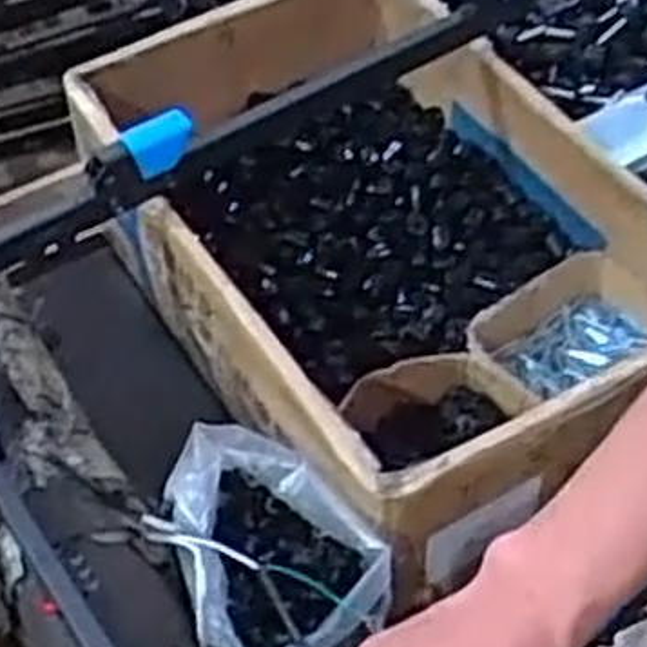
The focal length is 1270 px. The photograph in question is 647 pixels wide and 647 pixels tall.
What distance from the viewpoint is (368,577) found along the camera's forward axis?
2.687 ft

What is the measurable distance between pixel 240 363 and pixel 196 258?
8.8cm

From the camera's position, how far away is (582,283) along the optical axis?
109.2cm

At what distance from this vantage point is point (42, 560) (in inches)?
29.90

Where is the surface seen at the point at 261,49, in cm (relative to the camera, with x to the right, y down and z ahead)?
(-5.8, -25.7, 119.0)

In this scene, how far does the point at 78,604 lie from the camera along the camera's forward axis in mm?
746

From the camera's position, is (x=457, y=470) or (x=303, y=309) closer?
(x=457, y=470)

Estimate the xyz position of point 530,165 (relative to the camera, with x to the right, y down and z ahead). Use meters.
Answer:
(0.182, -0.139, 1.132)

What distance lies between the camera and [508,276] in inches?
44.37

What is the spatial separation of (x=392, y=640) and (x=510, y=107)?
2.014ft

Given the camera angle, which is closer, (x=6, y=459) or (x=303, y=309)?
(x=6, y=459)

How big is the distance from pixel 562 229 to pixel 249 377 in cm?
33.3

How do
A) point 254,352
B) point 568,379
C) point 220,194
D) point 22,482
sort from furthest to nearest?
point 220,194 > point 568,379 > point 254,352 > point 22,482

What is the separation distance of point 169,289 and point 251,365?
0.441 feet

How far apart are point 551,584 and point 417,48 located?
0.55 metres

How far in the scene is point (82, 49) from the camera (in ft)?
6.95

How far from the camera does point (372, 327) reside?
1.11 meters

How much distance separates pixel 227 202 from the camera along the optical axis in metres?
1.20

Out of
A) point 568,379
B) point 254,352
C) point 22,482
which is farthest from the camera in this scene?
point 568,379

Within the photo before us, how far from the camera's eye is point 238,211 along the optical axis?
3.948ft

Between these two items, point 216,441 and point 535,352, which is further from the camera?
point 535,352

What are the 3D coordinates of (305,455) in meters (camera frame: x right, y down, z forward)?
(-0.013, 0.093, 0.890)

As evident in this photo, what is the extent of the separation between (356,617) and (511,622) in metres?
0.23
